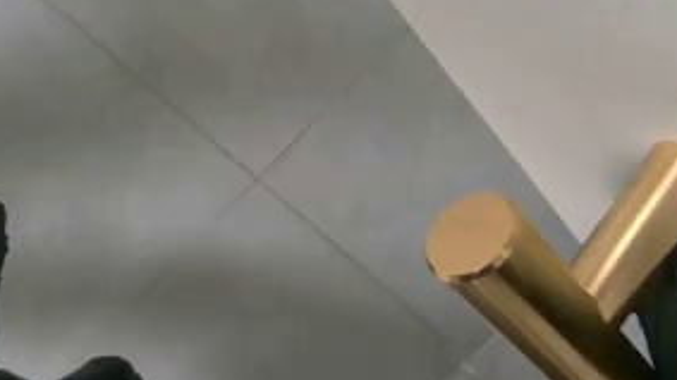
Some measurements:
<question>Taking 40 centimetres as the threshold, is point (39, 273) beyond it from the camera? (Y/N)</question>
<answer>Y</answer>
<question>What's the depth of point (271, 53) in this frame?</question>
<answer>60.7 centimetres, roughly.</answer>
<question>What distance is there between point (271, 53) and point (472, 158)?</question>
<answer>Looks like 24.0 centimetres.</answer>
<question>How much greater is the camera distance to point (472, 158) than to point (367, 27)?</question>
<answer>Around 13.4 centimetres deeper.</answer>
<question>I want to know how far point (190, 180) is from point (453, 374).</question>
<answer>My estimate is 43.2 centimetres.</answer>
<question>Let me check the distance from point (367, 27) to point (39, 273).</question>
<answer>Close to 34.1 centimetres.</answer>
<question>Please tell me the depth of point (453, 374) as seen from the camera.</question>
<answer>Its depth is about 91.5 centimetres.</answer>
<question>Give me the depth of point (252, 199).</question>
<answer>The camera is 68.1 centimetres from point (252, 199).</answer>
